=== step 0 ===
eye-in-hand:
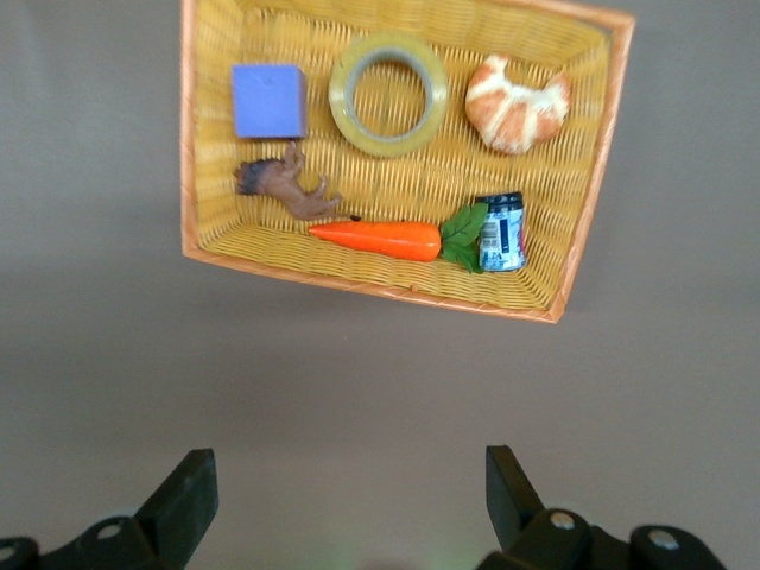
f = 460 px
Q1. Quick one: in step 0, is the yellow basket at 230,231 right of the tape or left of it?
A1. Left

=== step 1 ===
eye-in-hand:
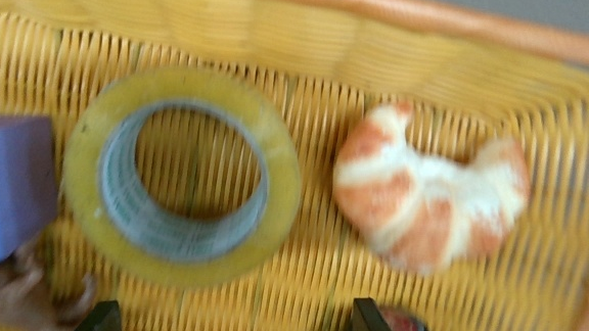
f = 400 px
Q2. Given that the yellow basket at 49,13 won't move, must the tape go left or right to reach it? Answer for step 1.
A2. Left

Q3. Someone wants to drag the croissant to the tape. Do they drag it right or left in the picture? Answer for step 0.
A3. Left

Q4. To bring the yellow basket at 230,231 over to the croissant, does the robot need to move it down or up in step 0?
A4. Up

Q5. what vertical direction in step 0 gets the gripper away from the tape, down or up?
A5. Down

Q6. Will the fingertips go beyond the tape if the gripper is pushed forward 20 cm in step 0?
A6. No

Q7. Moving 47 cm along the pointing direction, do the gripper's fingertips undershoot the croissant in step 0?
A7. No

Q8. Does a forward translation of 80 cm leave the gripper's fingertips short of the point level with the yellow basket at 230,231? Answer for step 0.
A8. No

